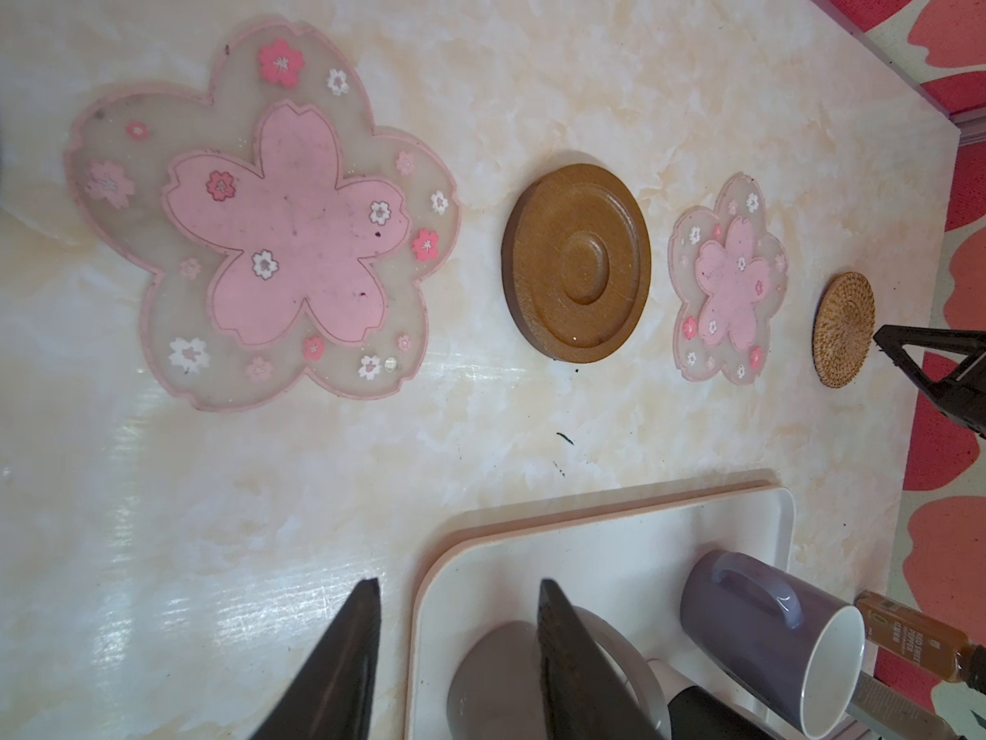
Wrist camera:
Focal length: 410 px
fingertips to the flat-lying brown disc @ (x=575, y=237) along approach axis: 0.189 meters
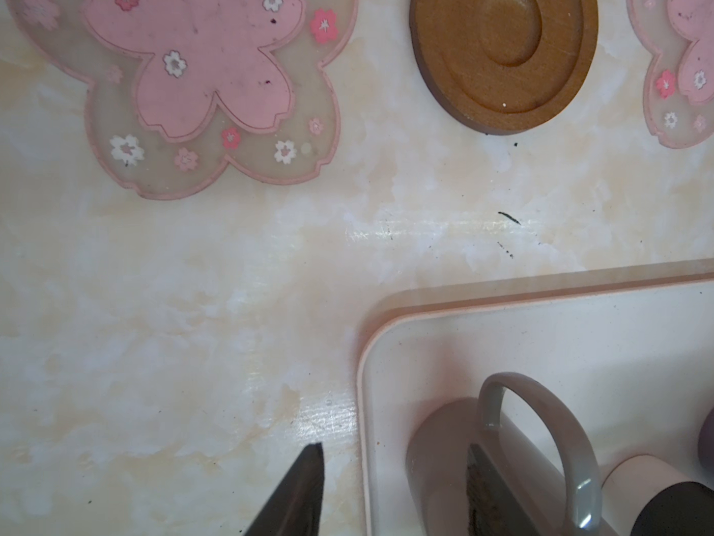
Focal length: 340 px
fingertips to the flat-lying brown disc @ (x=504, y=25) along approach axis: 0.168 meters
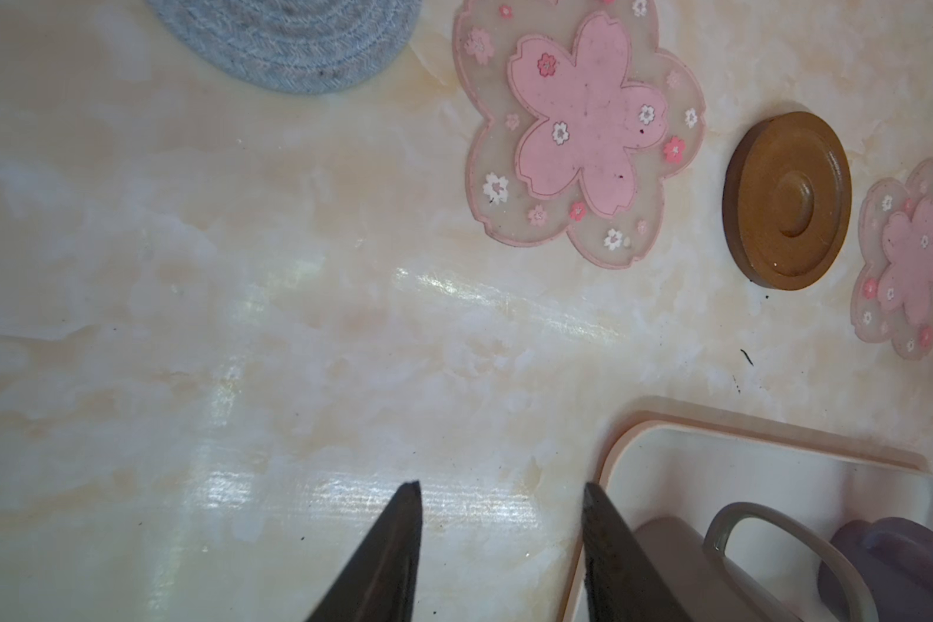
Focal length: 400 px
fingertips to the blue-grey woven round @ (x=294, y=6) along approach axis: 0.125 meters
